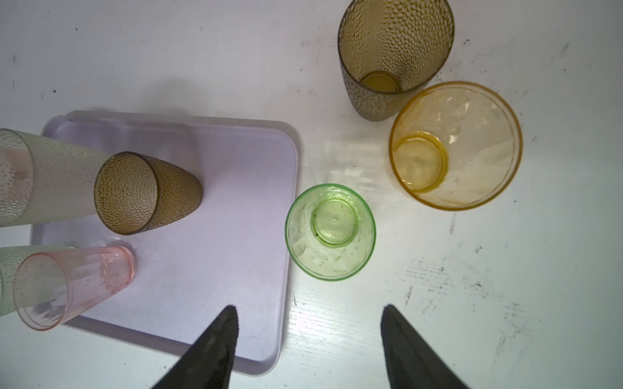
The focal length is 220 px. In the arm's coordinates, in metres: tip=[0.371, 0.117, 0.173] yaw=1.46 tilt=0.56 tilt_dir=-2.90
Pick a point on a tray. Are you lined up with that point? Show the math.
Tray: pixel (213, 261)
Where the gripper would land: (337, 245)
Error right in the picture ≈ -0.155 m
Error up in the picture ≈ -0.021 m
Picture right, in the arm's axes = (cos(yaw), sin(yaw)) = (cos(1.46), sin(1.46)) = (0.111, 0.994)
Picture up, in the arm's axes = (-sin(yaw), cos(yaw)) = (-0.994, 0.111)
Move = error right × picture right + error up × picture up = -0.155 × (0.111, 0.994) + (-0.021) × (-0.994, 0.111) = (0.004, -0.156) m
Target = tip + move = (0.371, 0.117) + (0.004, -0.156) = (0.375, -0.039) m
Distance to move = √(0.004² + (-0.156)²) = 0.156 m
Lined up (within 0.02 m)? 0.156 ≥ 0.02, so no
